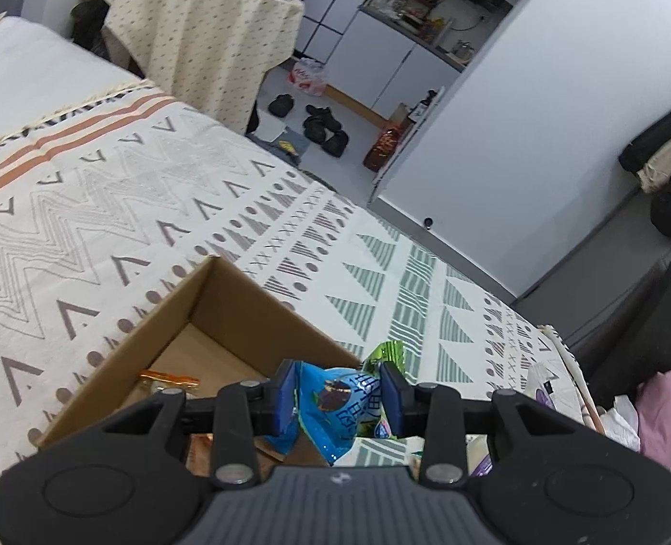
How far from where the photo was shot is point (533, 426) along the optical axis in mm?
78

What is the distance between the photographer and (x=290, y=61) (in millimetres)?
2570

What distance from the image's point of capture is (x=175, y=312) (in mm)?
257

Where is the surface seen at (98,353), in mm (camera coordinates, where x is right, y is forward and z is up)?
(-204, 251, -68)

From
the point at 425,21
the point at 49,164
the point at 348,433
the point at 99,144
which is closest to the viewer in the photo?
the point at 348,433

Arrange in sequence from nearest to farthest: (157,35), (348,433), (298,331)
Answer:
(348,433), (298,331), (157,35)

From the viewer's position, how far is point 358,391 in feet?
0.437

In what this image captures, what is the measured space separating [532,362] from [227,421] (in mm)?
650

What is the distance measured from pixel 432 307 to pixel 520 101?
1.124m

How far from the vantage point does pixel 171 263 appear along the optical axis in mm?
361

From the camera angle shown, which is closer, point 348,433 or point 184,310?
point 348,433

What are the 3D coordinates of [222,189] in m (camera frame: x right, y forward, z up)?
(-0.167, 0.501, 0.123)

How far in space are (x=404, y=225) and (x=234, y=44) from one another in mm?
1132

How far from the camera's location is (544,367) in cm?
58.4

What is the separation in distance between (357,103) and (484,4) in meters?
1.402

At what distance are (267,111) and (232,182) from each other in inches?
58.63

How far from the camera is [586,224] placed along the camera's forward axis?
4.407 ft

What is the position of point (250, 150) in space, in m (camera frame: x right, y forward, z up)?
(-0.152, 0.602, 0.220)

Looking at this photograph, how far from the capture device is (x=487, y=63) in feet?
3.688

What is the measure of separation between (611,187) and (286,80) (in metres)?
2.116

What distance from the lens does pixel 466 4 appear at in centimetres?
212.2

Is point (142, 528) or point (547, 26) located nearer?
point (142, 528)

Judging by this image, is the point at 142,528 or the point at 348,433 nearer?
the point at 142,528
